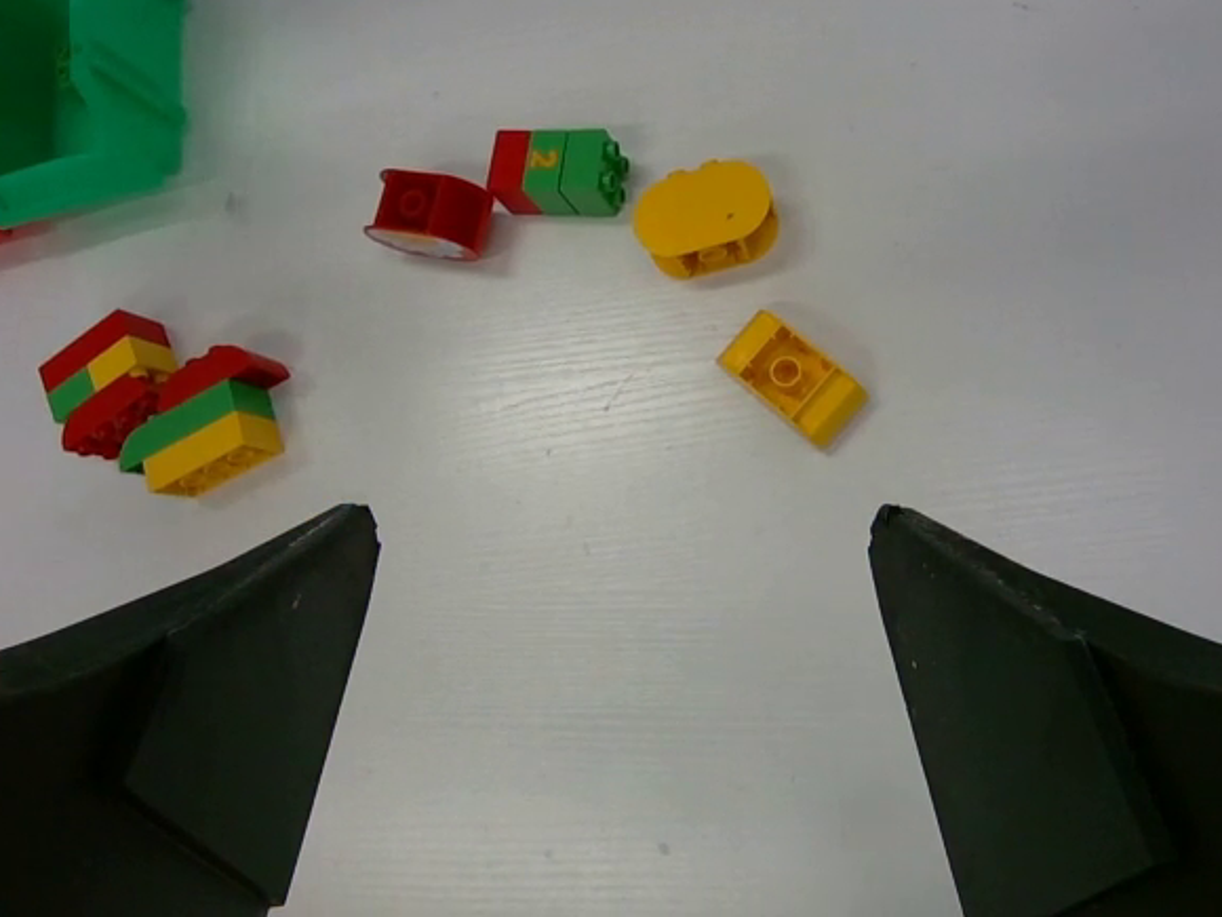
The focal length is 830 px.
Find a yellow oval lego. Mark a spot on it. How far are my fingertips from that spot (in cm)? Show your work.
Where the fingertips would meet: pixel (618, 524), depth: about 14.9 cm
Yellow oval lego: pixel (706, 220), depth: about 36.9 cm
Forward = object depth - fingertip depth = 36.9 - 14.9 = 22.0 cm
Right of the fingertips: about 3.9 cm
Down from the fingertips: about -10.4 cm
Distance = sqrt(forward^2 + right^2 + down^2) = sqrt(22.0^2 + 3.9^2 + (-10.4)^2) = 24.6 cm
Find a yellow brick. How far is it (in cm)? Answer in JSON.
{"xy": [131, 357], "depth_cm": 45.4}
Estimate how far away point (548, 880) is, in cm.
36.4
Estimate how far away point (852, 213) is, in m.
0.380
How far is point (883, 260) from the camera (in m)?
0.372
